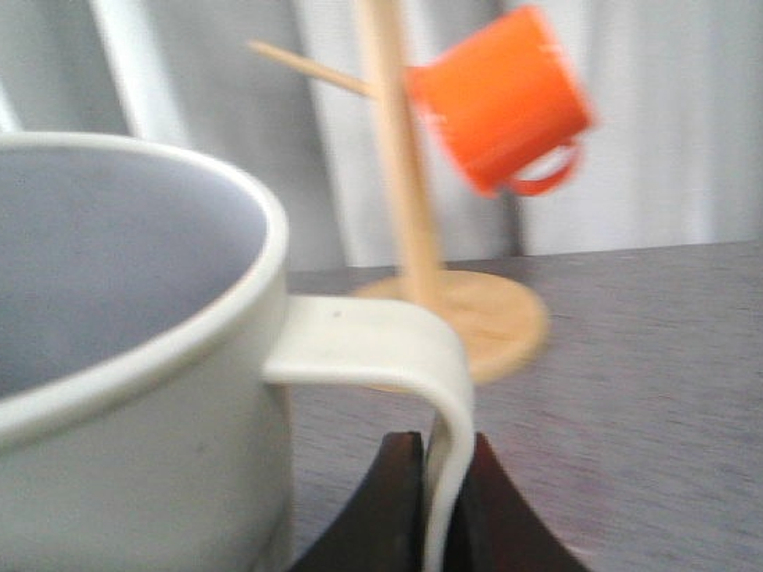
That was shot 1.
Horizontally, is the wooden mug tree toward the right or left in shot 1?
right

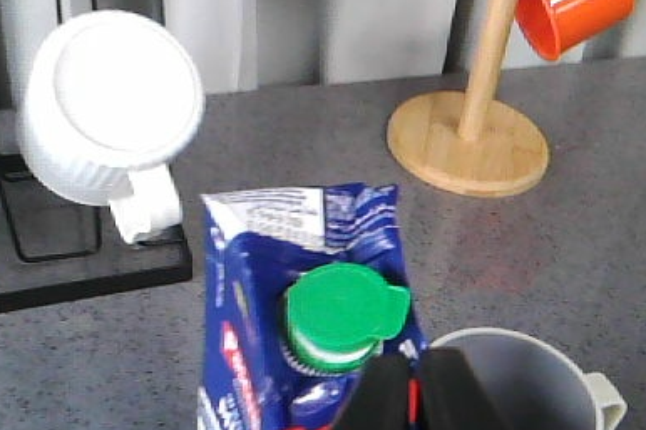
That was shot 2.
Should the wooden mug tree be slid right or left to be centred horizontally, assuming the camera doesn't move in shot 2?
left

